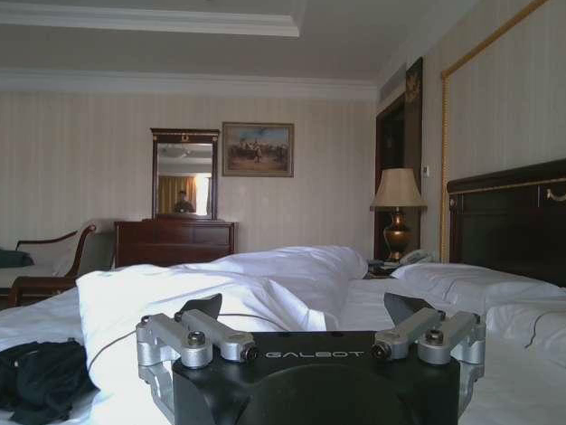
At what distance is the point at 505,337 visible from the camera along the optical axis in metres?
1.067

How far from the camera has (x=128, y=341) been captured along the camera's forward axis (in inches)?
20.84

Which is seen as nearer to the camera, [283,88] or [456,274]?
[456,274]

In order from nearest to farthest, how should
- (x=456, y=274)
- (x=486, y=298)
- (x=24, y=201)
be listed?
(x=486, y=298) < (x=456, y=274) < (x=24, y=201)

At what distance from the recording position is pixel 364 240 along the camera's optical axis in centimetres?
399.6

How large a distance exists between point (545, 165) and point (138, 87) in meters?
3.755

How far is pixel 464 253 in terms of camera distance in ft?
7.027

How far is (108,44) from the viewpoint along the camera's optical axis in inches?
125.96

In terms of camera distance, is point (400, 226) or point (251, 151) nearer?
point (400, 226)

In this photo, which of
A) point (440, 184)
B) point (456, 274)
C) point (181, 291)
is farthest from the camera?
point (440, 184)

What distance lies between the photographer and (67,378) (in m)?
0.599

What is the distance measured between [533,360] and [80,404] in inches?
40.39

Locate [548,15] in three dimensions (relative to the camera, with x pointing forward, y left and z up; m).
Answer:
(1.610, -1.190, 0.882)

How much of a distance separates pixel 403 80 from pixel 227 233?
7.069 feet

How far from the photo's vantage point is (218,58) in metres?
3.464

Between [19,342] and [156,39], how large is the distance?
9.536ft

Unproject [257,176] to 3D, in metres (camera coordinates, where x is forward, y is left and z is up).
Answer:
(3.941, 0.283, 0.389)

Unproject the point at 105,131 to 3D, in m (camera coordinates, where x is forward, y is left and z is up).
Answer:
(3.853, 1.912, 0.870)

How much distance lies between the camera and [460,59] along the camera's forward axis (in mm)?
2274

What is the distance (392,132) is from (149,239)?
271.5cm

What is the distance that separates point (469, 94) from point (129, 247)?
120.74 inches

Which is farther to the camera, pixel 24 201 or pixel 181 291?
pixel 24 201

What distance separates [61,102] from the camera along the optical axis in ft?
12.559
